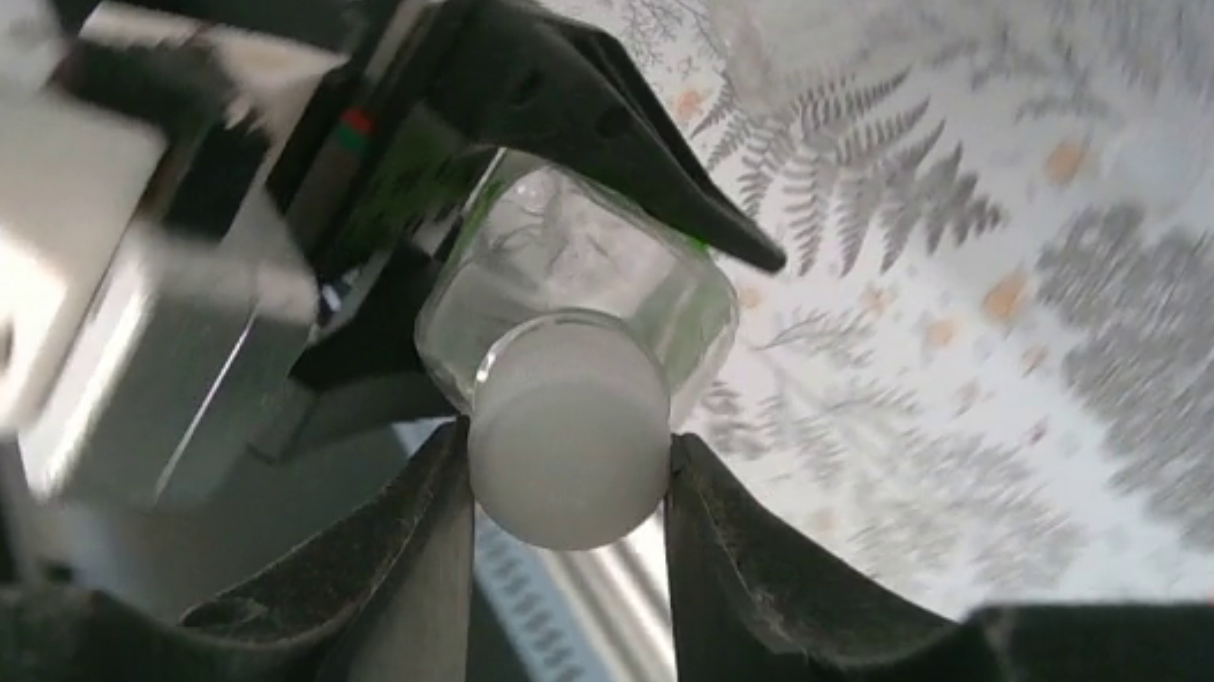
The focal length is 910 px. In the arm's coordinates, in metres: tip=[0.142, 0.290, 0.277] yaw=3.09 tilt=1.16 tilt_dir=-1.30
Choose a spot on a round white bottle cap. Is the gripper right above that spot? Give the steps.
Round white bottle cap: at (565, 420)
Going straight down, the gripper lands at: (574, 444)
Error right in the picture ≈ 0.008 m
Error up in the picture ≈ 0.002 m
Picture right, in the arm's axes = (cos(yaw), sin(yaw)) = (cos(3.09), sin(3.09)) = (-0.999, 0.052)
Picture up, in the arm's axes = (-sin(yaw), cos(yaw)) = (-0.052, -0.999)
Move = error right × picture right + error up × picture up = 0.008 × (-0.999, 0.052) + 0.002 × (-0.052, -0.999) = (-0.008, -0.002) m
Target = tip + move = (0.142, 0.290) + (-0.008, -0.002) = (0.134, 0.288) m
Distance to move = √((-0.008)² + (-0.002)²) = 0.008 m
Lined up (within 0.02 m)? 0.008 < 0.02, so yes
